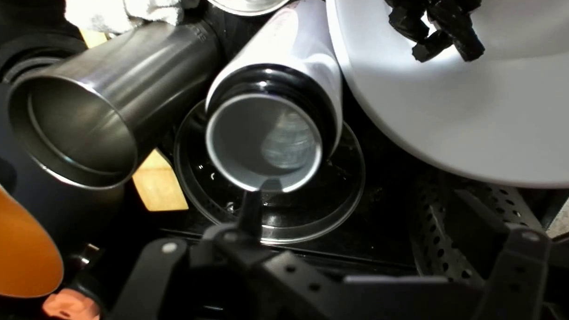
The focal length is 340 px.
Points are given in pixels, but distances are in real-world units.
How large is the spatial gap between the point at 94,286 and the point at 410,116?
1.148 ft

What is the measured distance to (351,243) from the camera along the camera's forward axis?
47.9 centimetres

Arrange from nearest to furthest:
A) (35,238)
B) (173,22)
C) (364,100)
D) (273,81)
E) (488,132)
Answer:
(273,81)
(364,100)
(488,132)
(173,22)
(35,238)

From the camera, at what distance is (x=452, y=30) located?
0.284 m

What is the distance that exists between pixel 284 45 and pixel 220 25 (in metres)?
0.181

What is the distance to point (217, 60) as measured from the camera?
13.74 inches

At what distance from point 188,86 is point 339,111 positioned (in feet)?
0.537

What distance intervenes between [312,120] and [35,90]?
168 millimetres

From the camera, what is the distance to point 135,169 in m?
0.215

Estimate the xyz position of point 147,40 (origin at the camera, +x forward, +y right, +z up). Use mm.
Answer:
(265, -105, 92)

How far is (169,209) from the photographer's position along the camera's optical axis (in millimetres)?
467

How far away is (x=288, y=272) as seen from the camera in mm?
90

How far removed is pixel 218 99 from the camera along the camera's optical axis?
15.8cm

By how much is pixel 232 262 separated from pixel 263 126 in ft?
0.239

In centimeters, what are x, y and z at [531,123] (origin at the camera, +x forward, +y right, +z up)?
(25.8, 18.8, 2.8)

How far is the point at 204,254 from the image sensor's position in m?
0.113

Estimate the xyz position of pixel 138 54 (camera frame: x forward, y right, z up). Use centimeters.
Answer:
(24.6, -10.4, 7.5)

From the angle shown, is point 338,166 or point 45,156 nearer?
point 45,156

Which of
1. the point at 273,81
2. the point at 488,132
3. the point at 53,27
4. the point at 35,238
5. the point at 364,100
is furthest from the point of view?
the point at 35,238

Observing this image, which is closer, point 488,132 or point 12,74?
point 488,132

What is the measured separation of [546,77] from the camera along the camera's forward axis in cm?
28.3

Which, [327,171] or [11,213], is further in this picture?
[11,213]

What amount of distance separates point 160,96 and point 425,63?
0.223 meters
